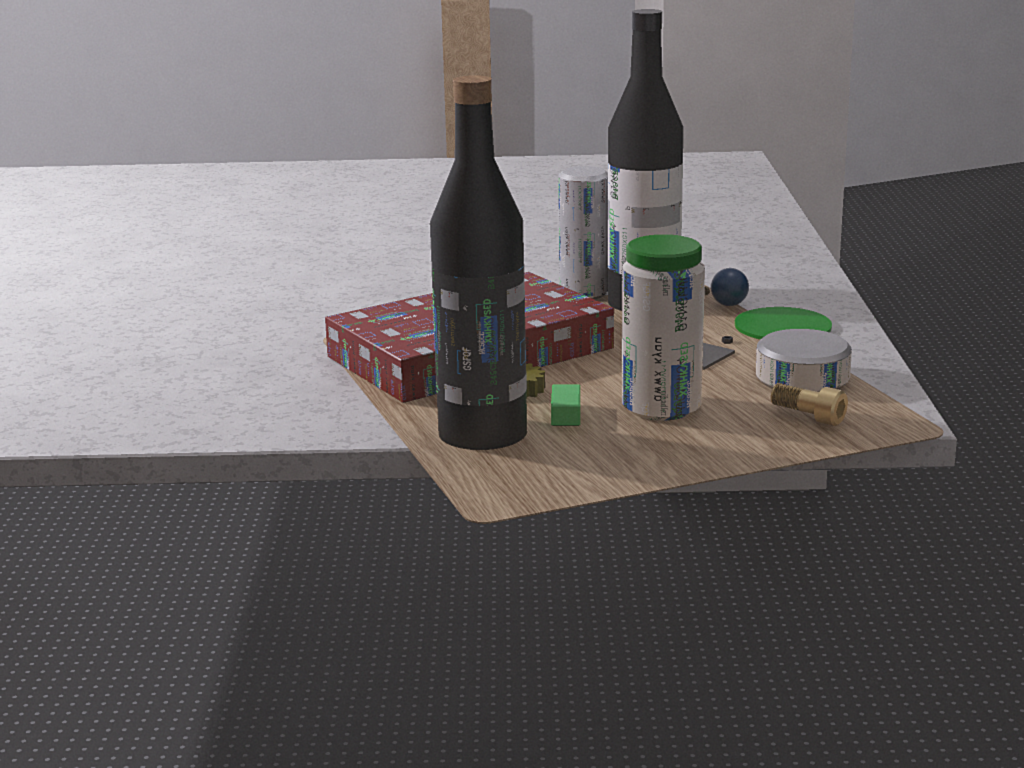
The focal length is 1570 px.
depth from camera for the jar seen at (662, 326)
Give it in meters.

about 1.32 metres

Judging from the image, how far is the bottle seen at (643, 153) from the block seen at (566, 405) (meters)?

about 0.34 metres

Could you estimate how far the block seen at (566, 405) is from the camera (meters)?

about 1.34 metres

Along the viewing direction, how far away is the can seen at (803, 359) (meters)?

about 1.39 metres

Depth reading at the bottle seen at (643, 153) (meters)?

about 1.55 metres

